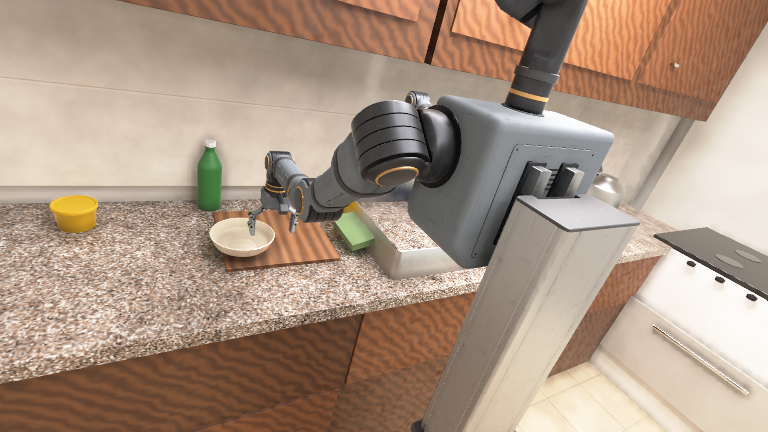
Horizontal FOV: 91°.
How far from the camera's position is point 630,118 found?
91.16 inches

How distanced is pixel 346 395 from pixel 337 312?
0.46 metres

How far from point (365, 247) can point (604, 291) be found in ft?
4.50

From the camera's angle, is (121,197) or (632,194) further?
(632,194)

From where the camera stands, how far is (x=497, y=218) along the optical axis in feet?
1.85

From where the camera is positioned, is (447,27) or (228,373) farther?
(447,27)

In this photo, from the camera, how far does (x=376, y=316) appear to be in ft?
3.80

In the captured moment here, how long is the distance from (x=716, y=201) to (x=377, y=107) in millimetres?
2862

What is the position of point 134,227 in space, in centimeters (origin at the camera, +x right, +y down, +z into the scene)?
(-74.1, 3.4, 112.5)

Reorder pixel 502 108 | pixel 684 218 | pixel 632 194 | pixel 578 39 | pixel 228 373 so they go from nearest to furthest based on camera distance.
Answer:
pixel 502 108 < pixel 228 373 < pixel 578 39 < pixel 684 218 < pixel 632 194

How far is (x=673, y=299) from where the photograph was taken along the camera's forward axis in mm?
2023

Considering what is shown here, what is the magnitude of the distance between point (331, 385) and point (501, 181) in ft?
3.28

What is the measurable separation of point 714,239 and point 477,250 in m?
2.46

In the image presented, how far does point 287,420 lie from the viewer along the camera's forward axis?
121.2cm

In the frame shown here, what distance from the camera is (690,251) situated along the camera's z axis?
1969 millimetres

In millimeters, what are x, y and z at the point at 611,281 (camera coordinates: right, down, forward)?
(1148, 330, 1911)

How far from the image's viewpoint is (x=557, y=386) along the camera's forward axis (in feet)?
7.18

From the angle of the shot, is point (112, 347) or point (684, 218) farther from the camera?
point (684, 218)

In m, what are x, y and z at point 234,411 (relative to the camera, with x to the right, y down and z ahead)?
(-0.429, 0.561, 1.087)

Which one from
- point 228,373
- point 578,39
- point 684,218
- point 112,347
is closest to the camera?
point 112,347

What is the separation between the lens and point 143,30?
1.02 meters

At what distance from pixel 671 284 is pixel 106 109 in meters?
2.60

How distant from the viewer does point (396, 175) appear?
0.51 m
